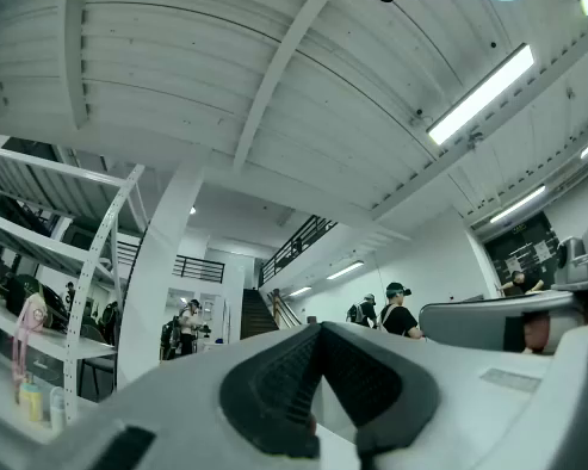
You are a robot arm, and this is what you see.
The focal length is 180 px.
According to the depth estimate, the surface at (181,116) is 4.6 feet from the camera.
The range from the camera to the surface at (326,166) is 6.4 feet.
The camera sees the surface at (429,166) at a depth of 5.8 feet.
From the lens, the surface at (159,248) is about 3.7 feet away.
